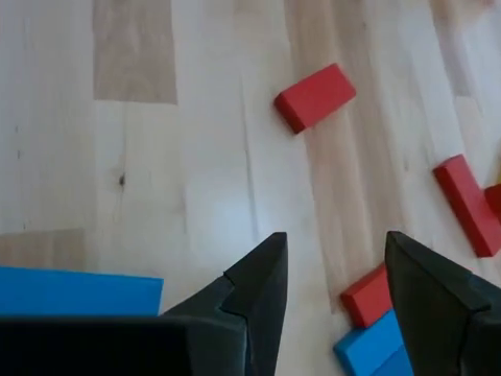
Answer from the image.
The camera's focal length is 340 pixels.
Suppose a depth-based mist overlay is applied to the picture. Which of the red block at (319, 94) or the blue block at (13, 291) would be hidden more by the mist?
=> The red block.
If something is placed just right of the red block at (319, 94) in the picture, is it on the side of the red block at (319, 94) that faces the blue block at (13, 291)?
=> No.
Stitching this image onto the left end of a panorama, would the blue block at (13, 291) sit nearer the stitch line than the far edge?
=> No.
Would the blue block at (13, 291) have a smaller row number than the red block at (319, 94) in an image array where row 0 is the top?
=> No.
